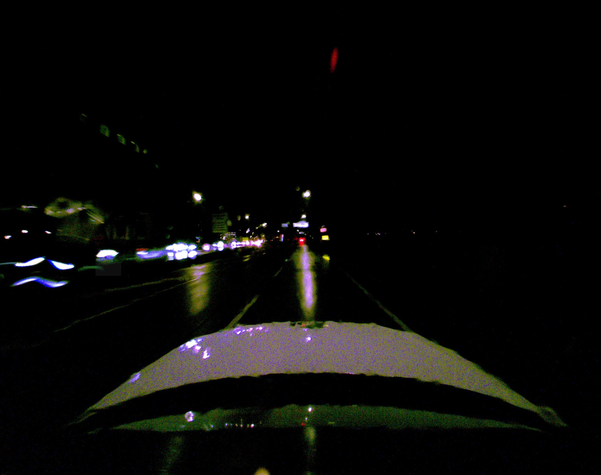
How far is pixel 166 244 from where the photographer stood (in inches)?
1909

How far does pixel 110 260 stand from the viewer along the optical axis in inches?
576

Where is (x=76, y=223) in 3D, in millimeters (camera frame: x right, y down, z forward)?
(-43852, -2479, 43256)

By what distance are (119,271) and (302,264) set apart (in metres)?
64.8

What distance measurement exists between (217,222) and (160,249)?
32.0m

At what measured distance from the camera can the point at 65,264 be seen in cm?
1175

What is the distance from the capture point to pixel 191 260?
47.4ft

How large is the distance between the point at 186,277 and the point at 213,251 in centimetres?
1380

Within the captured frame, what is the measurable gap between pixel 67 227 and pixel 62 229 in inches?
37.6

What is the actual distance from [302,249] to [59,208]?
58747 millimetres

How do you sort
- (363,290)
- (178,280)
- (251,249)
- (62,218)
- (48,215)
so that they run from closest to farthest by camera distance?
(363,290) < (178,280) < (48,215) < (251,249) < (62,218)

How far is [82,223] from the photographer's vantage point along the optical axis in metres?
43.4

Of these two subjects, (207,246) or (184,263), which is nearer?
(184,263)

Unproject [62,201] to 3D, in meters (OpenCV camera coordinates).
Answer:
(-21.10, -3.00, 19.55)

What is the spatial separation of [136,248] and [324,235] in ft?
74.4

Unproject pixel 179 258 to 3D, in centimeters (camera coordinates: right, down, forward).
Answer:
(-862, 153, 1549)

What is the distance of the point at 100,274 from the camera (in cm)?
914

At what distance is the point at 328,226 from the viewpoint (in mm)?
34478

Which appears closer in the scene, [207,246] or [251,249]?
[207,246]

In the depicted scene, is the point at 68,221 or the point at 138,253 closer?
the point at 138,253

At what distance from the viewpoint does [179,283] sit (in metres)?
8.05

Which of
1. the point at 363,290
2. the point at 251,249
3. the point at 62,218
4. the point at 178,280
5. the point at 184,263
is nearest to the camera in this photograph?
the point at 363,290

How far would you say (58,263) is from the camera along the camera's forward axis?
37.5 ft
